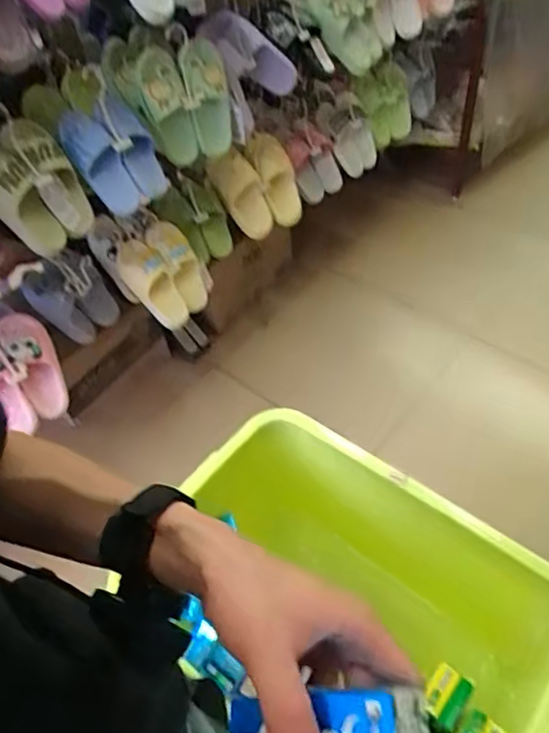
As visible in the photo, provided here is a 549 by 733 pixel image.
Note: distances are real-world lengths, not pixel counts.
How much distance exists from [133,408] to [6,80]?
3.160 ft

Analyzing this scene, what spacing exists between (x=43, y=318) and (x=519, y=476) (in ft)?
4.869

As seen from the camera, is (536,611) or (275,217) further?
(275,217)

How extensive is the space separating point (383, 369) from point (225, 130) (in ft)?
3.757

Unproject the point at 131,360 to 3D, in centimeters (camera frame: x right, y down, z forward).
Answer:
(-43.1, -1.7, 174.6)

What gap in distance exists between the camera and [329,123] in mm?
1914

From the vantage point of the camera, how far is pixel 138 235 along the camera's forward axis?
1420 mm

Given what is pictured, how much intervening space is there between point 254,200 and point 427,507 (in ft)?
3.506

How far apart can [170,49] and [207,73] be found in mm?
88

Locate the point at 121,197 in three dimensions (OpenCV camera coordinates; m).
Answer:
(-0.315, -0.348, 1.195)

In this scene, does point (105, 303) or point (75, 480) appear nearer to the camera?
point (75, 480)

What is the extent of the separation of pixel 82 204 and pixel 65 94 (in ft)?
0.751

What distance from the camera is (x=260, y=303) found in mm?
1952

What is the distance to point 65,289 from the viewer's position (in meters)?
1.340

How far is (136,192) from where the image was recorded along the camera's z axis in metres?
1.200

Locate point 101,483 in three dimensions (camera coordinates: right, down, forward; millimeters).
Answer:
(-112, 76, 377)

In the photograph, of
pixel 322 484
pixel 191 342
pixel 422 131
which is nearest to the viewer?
pixel 322 484

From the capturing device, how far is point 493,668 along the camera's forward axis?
84.4 cm

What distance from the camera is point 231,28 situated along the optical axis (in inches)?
50.51

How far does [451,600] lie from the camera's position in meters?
0.836

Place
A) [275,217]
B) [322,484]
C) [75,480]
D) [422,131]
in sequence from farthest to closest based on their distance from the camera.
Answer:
[422,131]
[275,217]
[322,484]
[75,480]

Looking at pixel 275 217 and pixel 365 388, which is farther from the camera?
pixel 365 388

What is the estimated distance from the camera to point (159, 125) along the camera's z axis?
4.174 ft
